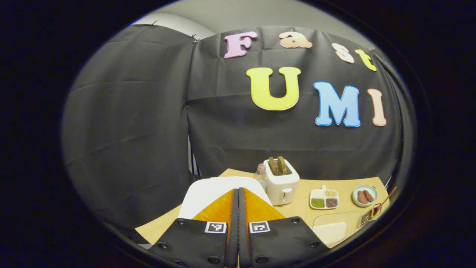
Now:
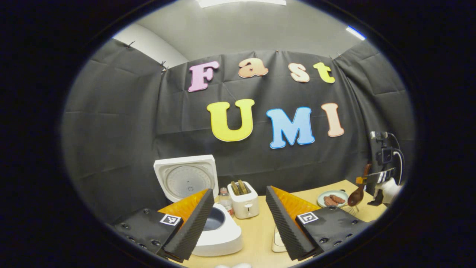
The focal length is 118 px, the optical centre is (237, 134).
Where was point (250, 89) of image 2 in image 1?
[294, 59]
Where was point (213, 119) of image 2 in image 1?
[253, 84]
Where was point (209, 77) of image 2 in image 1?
[247, 45]
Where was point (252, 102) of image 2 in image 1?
[298, 70]
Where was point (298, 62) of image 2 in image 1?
[340, 44]
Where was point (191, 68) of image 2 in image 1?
[226, 37]
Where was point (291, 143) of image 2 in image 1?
[338, 122]
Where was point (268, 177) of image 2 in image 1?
[307, 158]
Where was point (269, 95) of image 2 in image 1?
[315, 68]
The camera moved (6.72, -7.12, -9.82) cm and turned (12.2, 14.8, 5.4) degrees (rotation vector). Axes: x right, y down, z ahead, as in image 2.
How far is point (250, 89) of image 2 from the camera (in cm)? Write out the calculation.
Match in image 1: (294, 59)
Lens distortion: too large to triangulate
Depth ≈ 85.5 cm
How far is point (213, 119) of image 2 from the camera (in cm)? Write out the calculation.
Match in image 1: (253, 84)
Lens distortion: too large to triangulate
Depth ≈ 85.5 cm
